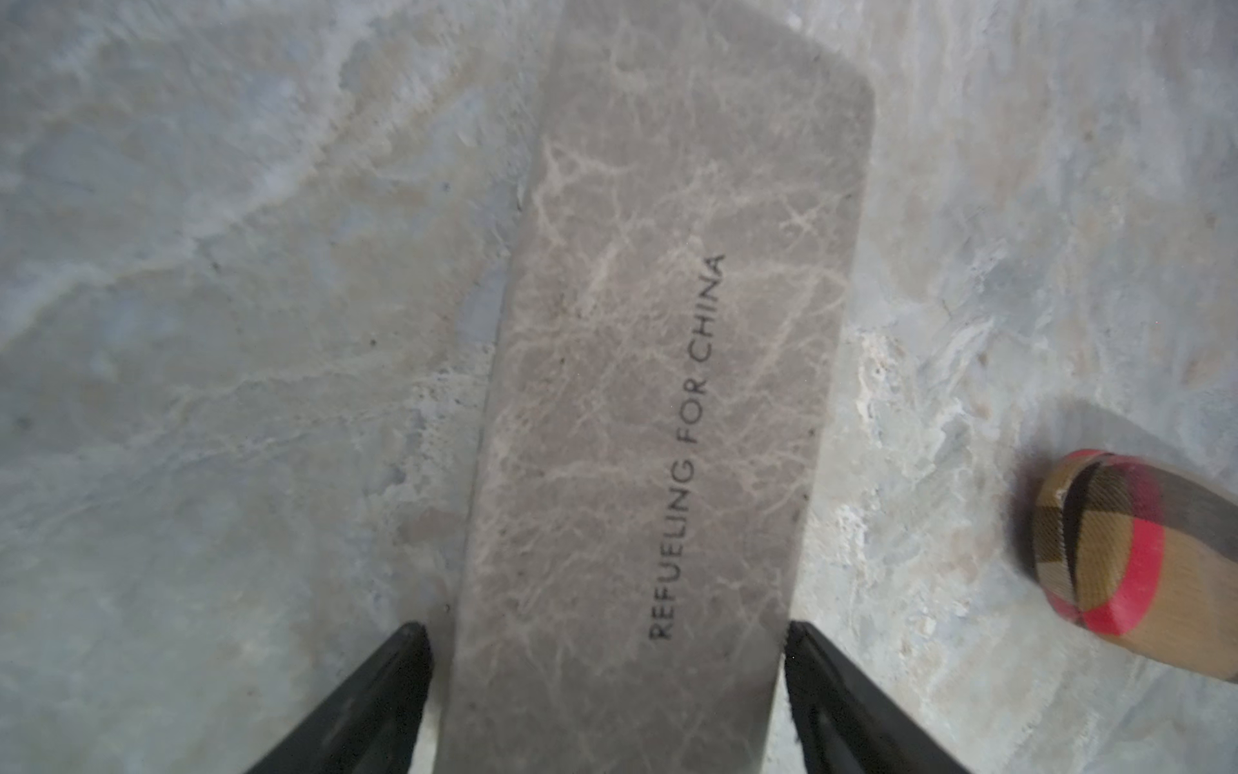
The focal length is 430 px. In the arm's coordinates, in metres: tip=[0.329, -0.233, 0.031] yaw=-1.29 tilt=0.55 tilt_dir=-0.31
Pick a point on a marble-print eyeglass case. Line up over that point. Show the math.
Marble-print eyeglass case: at (669, 335)
Spot straight below the gripper: (610, 639)
Offset right in the image ~ 0.006 m
Offset up in the image ~ 0.061 m
Image right, in the arm's axes = (cos(yaw), sin(yaw)) = (cos(-1.29), sin(-1.29)) = (0.277, -0.961)
Image up, in the arm's axes = (-sin(yaw), cos(yaw)) = (0.961, 0.277)
Move = offset right * image right + offset up * image up = 0.006 * (0.277, -0.961) + 0.061 * (0.961, 0.277) = (0.060, 0.011) m
New position = tip + move = (0.329, -0.233) + (0.060, 0.011) = (0.389, -0.222) m
Length of the move = sqrt(0.060**2 + 0.011**2) = 0.061 m
Already lined up (within 0.02 m)? 0.061 >= 0.02, so no
